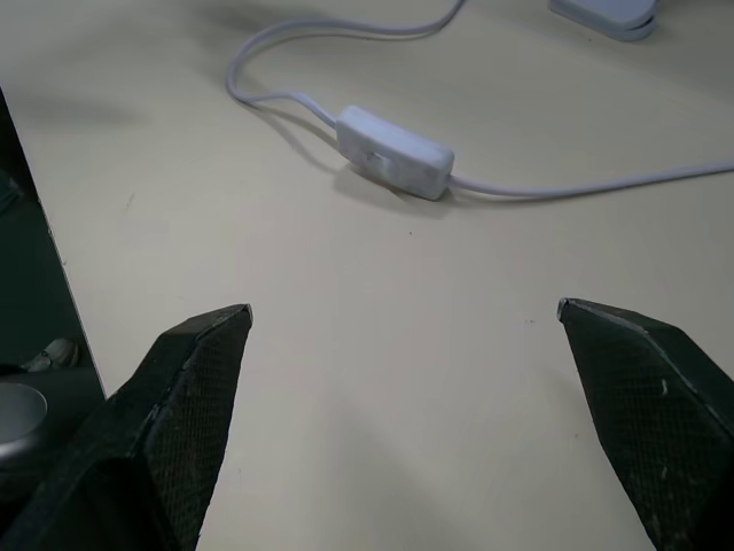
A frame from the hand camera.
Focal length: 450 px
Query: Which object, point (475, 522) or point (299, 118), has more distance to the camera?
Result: point (299, 118)
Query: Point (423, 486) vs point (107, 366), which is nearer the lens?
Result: point (423, 486)
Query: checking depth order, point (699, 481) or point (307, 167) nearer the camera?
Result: point (699, 481)
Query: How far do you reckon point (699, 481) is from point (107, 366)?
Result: 8.0 inches
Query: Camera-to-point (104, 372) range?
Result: 7.5 inches
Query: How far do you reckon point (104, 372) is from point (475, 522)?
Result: 6.2 inches
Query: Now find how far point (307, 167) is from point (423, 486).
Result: 6.9 inches
